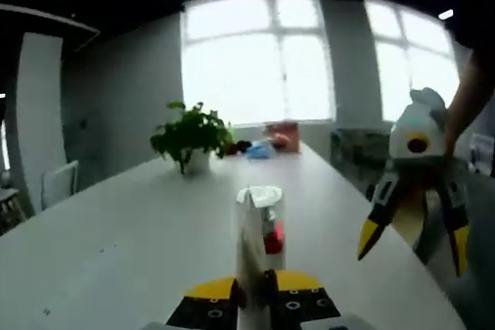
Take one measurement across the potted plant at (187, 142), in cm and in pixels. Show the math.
Real span ≈ 26.3 cm
Edge pixels: (176, 162), (206, 112)
Span in the image = √((206 − 176)² + (162 − 112)²) = 58 px
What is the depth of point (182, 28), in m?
2.085
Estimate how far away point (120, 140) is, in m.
2.481
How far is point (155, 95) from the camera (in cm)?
232.5
